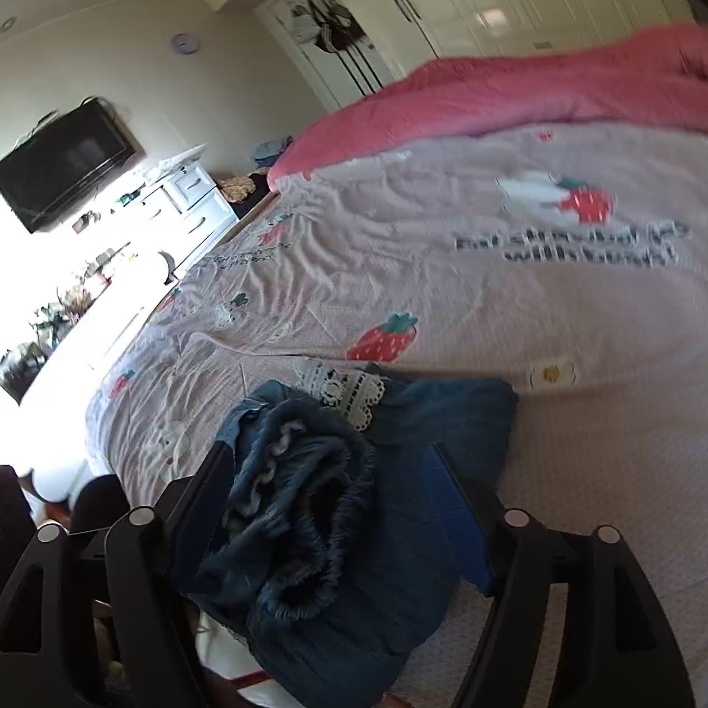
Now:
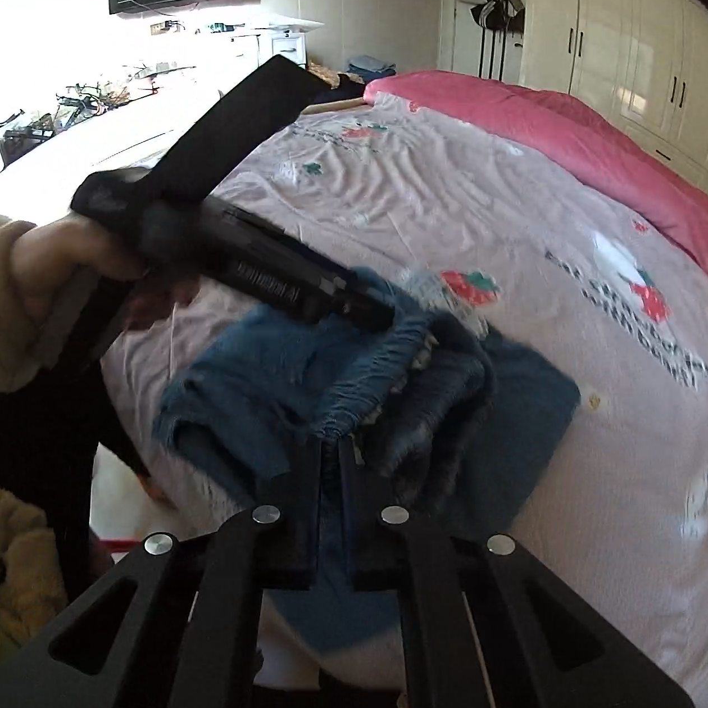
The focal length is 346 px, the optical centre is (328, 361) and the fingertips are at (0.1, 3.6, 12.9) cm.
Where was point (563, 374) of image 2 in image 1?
[481, 383]
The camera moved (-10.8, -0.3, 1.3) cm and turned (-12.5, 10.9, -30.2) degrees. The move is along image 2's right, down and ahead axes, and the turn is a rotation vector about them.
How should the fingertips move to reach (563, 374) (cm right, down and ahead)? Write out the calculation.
Match in image 1: (481, 383)
Lens distortion: too large to triangulate
Depth by eye ≈ 18.8 cm
Right of the camera ≈ 15.3 cm
Down from the camera ≈ 0.8 cm
From the fingertips = (right, down, depth) - fingertips = (15.3, 0.8, 18.8) - (0.1, 3.6, 12.9) = (15.2, -2.8, 5.9) cm
Would the fingertips close on that exact spot? no
